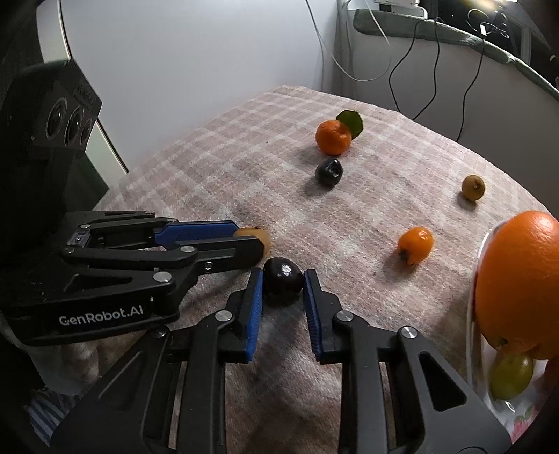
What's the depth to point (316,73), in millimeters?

464 millimeters, roughly.

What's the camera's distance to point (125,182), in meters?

Maybe 0.244 meters.

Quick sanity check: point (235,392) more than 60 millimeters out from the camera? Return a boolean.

True

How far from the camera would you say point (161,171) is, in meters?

That's 0.241 meters.

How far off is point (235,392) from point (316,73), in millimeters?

roughly 622 millimeters

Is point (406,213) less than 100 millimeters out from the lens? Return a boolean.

False

